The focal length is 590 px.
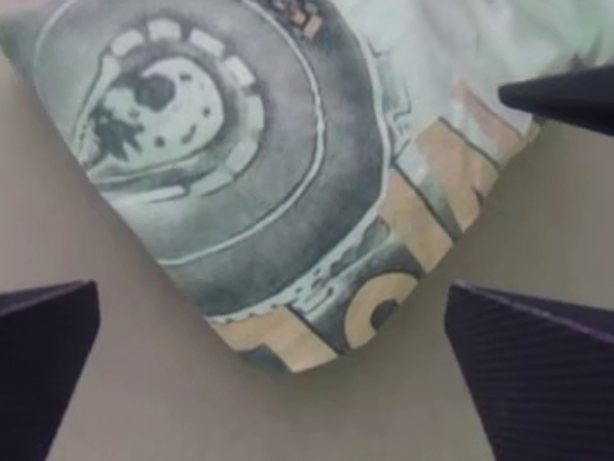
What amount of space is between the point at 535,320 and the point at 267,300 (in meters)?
0.131

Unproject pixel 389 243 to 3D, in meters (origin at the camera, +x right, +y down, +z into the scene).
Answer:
(0.030, 0.005, 0.214)

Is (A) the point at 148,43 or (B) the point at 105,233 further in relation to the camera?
(B) the point at 105,233

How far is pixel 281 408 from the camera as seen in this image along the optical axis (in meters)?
0.255

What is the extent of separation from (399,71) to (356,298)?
3.31 inches

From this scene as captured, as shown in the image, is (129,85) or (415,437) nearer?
(129,85)

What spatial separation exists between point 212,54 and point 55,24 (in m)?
0.055

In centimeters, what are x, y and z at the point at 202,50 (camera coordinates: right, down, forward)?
(-3.5, -6.0, 18.9)

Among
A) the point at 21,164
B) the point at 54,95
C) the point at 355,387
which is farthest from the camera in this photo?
the point at 355,387

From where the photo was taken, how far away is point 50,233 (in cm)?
21.5

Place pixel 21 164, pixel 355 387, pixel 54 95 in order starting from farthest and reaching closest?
pixel 355 387 → pixel 21 164 → pixel 54 95

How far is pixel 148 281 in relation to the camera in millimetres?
233

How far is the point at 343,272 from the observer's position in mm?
210

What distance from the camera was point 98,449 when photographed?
0.704ft

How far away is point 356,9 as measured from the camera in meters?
0.204

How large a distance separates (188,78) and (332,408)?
163mm

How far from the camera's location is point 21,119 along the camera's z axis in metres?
0.212

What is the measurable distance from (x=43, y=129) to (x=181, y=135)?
0.069 meters

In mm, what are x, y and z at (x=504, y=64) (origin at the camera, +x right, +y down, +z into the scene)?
(80, -64, 222)

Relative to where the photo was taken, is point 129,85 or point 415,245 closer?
point 129,85

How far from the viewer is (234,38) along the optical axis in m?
0.192

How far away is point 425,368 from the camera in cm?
29.7

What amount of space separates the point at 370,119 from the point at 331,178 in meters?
0.026
